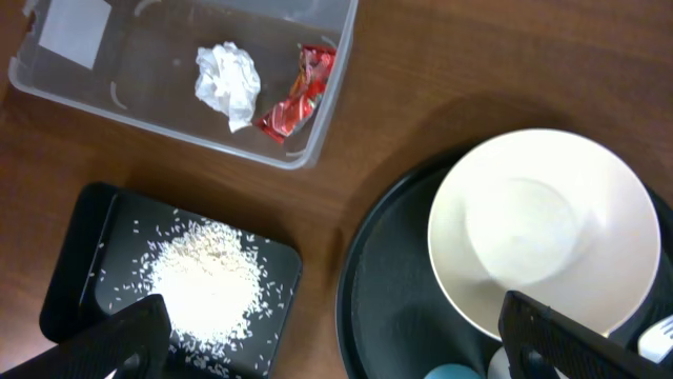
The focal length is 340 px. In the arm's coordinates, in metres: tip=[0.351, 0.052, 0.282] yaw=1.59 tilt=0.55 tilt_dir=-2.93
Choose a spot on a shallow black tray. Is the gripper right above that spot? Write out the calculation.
Shallow black tray: at (405, 333)
Where the gripper would land: (366, 242)
Error right in the picture ≈ 0.042 m
Error up in the picture ≈ -0.099 m
Picture right, in the arm's axes = (cos(yaw), sin(yaw)) = (cos(1.59), sin(1.59)) = (-0.019, 1.000)
Picture up, in the arm's axes = (-sin(yaw), cos(yaw)) = (-1.000, -0.019)
Move = error right × picture right + error up × picture up = 0.042 × (-0.019, 1.000) + (-0.099) × (-1.000, -0.019) = (0.098, 0.044) m
Target = tip + move = (0.351, 0.052) + (0.098, 0.044) = (0.449, 0.096) m
Distance to move = √(0.098² + 0.044²) = 0.107 m
Lined up (within 0.02 m)? 0.107 ≥ 0.02, so no
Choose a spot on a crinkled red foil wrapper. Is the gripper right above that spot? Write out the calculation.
Crinkled red foil wrapper: at (281, 122)
Where the gripper would land: (366, 242)
Error right in the picture ≈ -0.092 m
Error up in the picture ≈ 0.128 m
Picture right, in the arm's axes = (cos(yaw), sin(yaw)) = (cos(1.59), sin(1.59)) = (-0.019, 1.000)
Picture up, in the arm's axes = (-sin(yaw), cos(yaw)) = (-1.000, -0.019)
Move = error right × picture right + error up × picture up = -0.092 × (-0.019, 1.000) + 0.128 × (-1.000, -0.019) = (-0.126, -0.094) m
Target = tip + move = (0.351, 0.052) + (-0.126, -0.094) = (0.225, -0.042) m
Distance to move = √((-0.126)² + (-0.094)²) = 0.157 m
Lined up (within 0.02 m)? 0.157 ≥ 0.02, so no
